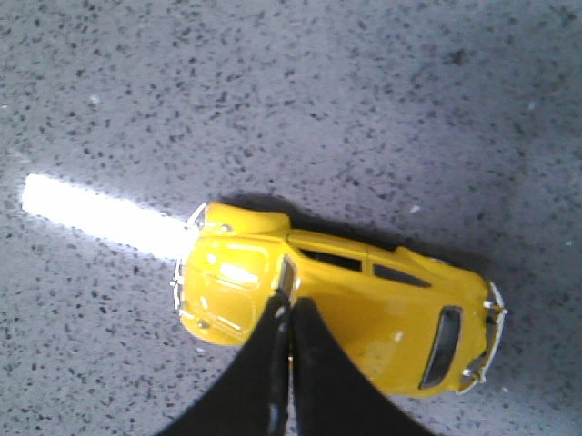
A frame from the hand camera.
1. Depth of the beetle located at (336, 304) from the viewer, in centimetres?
Estimated at 12.7 cm.
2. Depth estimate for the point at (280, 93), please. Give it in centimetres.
About 16.5 cm.
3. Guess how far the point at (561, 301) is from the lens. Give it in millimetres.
The camera is 164 mm from the point at (561, 301).
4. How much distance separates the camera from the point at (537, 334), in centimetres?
Approximately 16.5 cm.
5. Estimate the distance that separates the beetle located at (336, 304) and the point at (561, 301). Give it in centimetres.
The distance is about 9.3 cm.
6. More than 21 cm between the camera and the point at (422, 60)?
no
